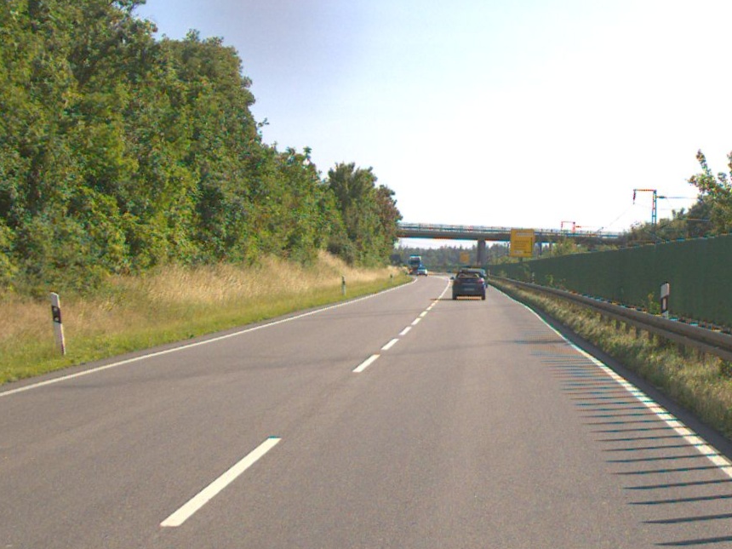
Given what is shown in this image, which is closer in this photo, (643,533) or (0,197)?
(643,533)

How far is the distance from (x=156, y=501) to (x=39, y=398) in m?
7.59

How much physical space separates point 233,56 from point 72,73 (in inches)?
1193

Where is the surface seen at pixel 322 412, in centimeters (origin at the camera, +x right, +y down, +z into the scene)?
(-45, 138, 1457)

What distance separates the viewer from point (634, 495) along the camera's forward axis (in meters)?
9.33

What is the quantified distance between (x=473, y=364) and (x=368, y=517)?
13459mm

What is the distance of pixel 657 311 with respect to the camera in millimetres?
24429

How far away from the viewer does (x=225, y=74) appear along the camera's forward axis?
6082 centimetres

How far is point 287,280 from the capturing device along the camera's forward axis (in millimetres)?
69500

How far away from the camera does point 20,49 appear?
26312 millimetres

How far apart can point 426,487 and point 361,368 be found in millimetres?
11369

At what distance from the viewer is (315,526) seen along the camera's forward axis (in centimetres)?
817

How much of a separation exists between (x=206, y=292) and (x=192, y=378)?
27.9m

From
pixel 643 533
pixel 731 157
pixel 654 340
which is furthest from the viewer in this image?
pixel 731 157

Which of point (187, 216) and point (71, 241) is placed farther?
point (187, 216)

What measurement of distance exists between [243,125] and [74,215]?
22219mm

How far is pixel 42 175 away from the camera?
33192 mm

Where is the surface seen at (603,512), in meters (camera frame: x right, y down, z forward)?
(1.51, 1.45, 8.68)

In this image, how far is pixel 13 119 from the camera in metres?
28.1

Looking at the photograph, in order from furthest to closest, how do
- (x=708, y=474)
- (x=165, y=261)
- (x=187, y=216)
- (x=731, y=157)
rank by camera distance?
(x=187, y=216) → (x=165, y=261) → (x=731, y=157) → (x=708, y=474)

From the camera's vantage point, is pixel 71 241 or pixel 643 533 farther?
pixel 71 241

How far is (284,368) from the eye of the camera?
20910 millimetres

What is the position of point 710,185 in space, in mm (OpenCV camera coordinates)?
(7960, -1959, 31208)
